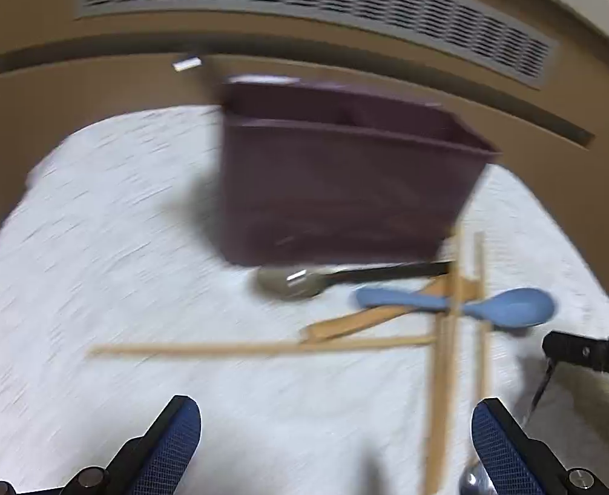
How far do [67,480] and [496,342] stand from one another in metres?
0.276

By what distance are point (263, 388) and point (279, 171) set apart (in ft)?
0.382

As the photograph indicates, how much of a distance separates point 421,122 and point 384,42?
17.0 cm

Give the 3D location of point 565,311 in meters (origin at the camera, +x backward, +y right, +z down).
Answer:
(-0.273, 0.235, 0.051)

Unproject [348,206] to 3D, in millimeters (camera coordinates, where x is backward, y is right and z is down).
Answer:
(-230, 27, -26)

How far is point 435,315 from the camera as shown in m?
0.242

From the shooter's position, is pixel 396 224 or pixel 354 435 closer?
pixel 354 435

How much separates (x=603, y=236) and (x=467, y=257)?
1.853 feet

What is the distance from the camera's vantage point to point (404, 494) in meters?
0.145

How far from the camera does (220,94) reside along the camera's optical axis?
204mm

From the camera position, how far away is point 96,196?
0.934 feet

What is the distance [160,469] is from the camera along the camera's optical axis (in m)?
0.077

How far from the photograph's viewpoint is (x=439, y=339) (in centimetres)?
22.6

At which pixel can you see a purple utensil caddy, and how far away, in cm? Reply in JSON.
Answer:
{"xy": [345, 176], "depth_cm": 21.4}

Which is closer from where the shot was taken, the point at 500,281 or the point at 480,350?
the point at 480,350

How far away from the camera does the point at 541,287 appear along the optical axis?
0.293 m

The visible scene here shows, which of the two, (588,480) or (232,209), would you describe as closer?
(588,480)

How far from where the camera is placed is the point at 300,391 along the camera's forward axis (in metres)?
0.184
